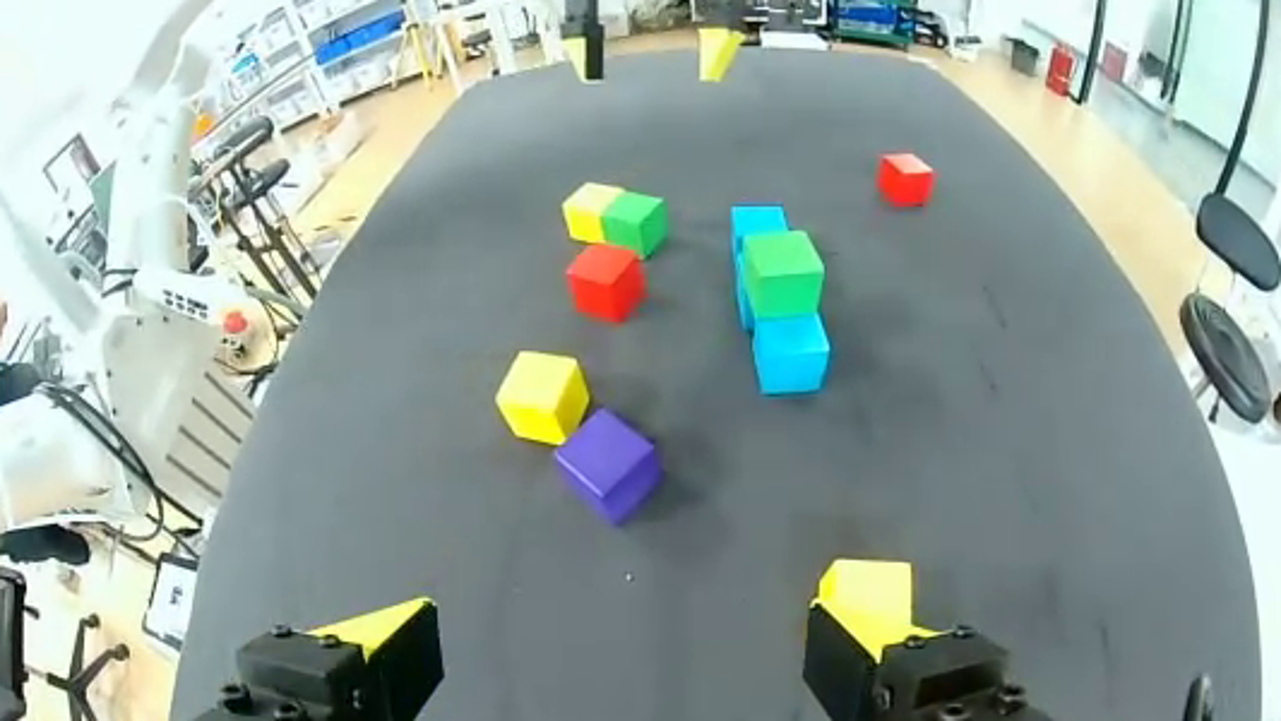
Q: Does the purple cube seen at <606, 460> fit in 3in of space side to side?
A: Yes.
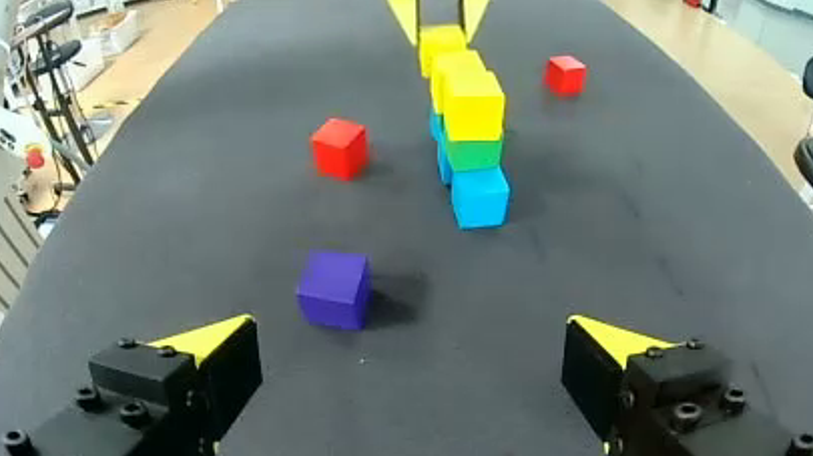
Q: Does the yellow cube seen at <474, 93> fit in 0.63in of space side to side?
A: No.
